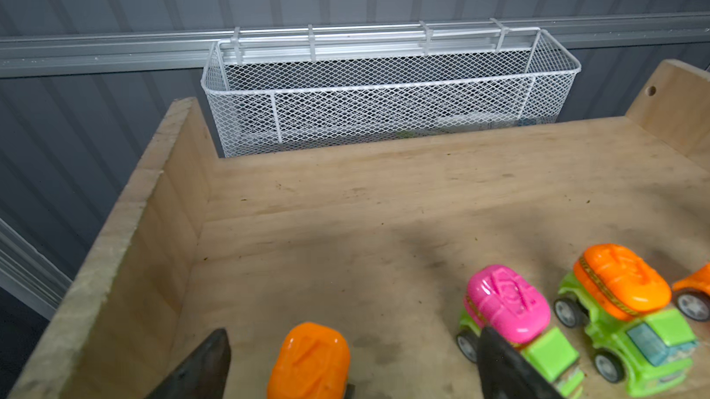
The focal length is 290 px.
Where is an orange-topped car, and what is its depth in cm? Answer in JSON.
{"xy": [309, 372], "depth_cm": 9.4}
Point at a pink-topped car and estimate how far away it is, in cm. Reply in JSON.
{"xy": [506, 304], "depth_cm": 11.7}
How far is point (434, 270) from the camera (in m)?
0.165
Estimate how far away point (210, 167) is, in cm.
21.0
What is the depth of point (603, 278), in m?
0.127
